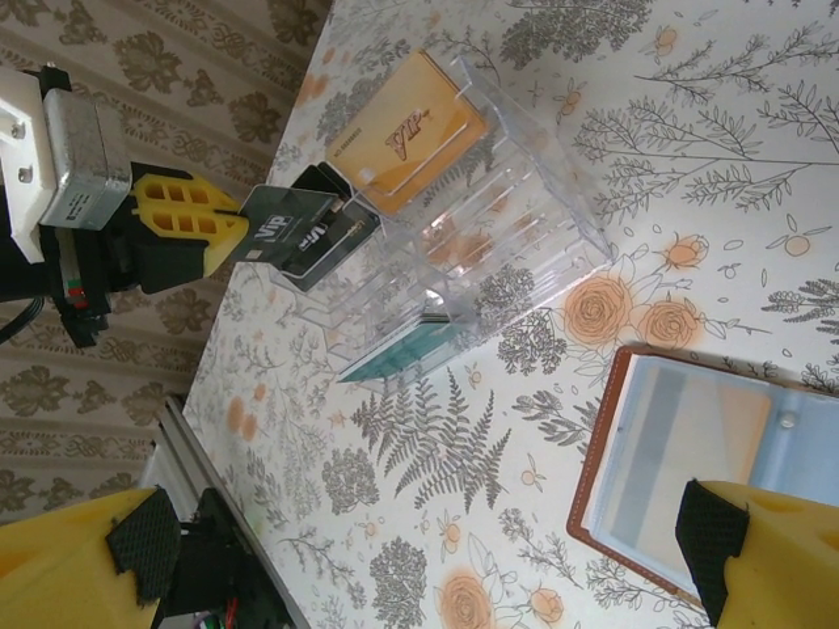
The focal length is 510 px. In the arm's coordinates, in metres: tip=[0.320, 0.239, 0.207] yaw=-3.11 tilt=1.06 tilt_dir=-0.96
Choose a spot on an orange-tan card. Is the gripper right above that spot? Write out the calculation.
Orange-tan card: at (414, 127)
Spot straight below the gripper: (734, 509)
Gap right in the image ~ -0.095 m
Gap up in the image ~ 0.207 m
Image right, in the arm's axes = (cos(yaw), sin(yaw)) = (cos(-3.11), sin(-3.11)) = (-1.000, -0.032)
Image up, in the arm's axes = (-sin(yaw), cos(yaw)) = (0.032, -1.000)
Move = gap right * image right + gap up * image up = -0.095 * (-1.000, -0.032) + 0.207 * (0.032, -1.000) = (0.102, -0.204) m
Target = tip + move = (0.320, 0.239) + (0.102, -0.204) = (0.422, 0.035) m
Distance to move = sqrt(0.102**2 + (-0.204)**2) = 0.228 m
Lined up (within 0.02 m)? 0.228 >= 0.02, so no
